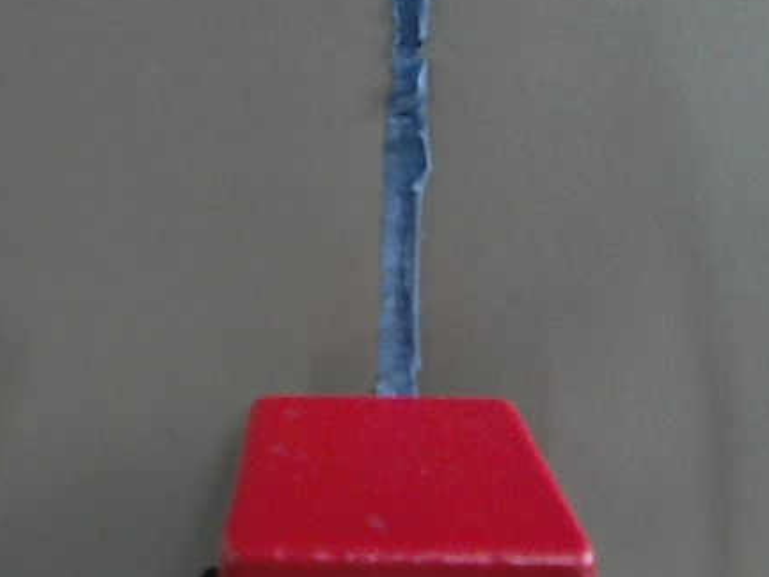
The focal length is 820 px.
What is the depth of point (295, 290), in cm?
16.9
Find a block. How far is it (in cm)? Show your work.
Pixel: (368, 496)
Endpoints: (235, 497), (562, 497)
Size in pixels = 562 - 235 = 327 px
Real size ~ 4.6 cm
Depth = focal length * real size / size in pixels = 820 * 4.6 / 327 = 11.5 cm
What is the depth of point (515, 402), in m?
0.169
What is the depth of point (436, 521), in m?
0.109
